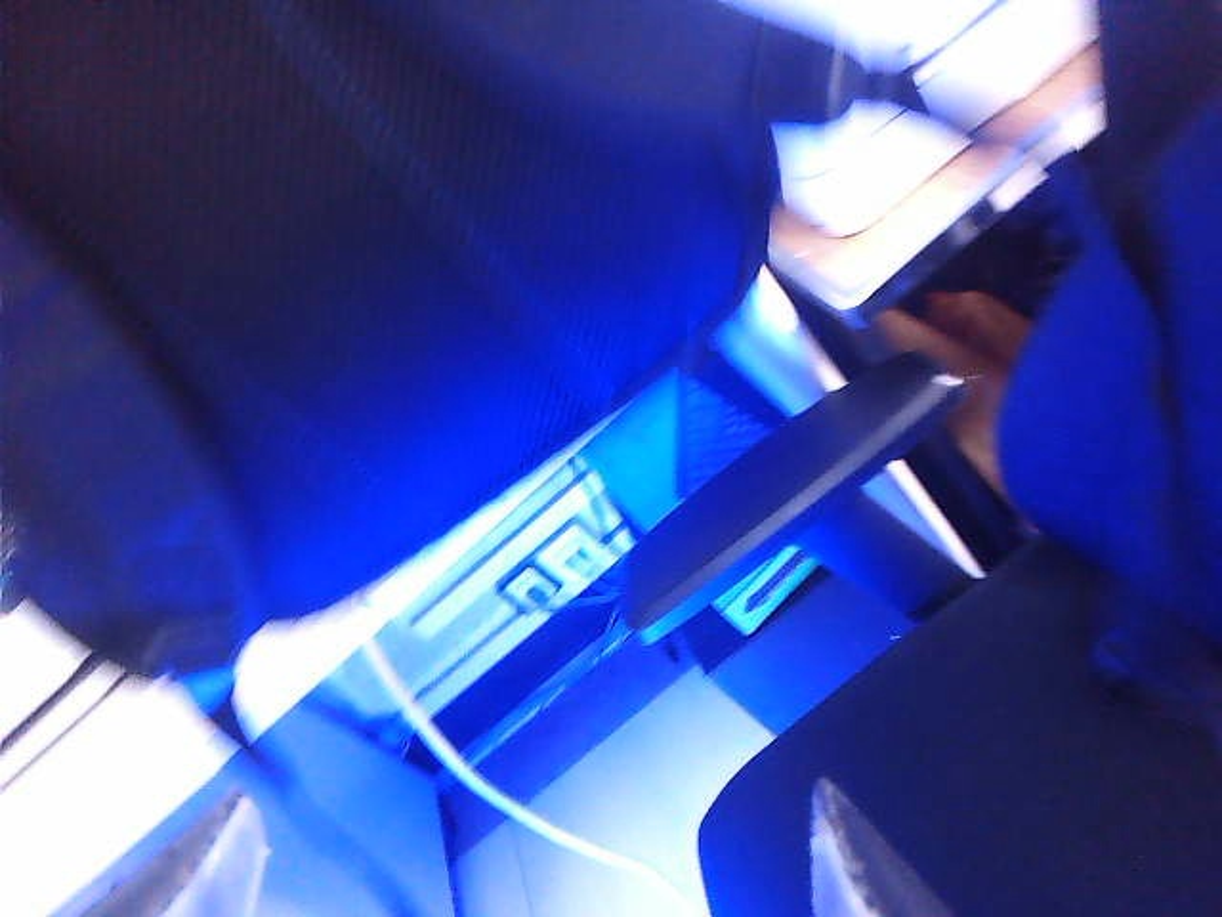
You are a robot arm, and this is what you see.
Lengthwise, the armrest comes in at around 254 millimetres.
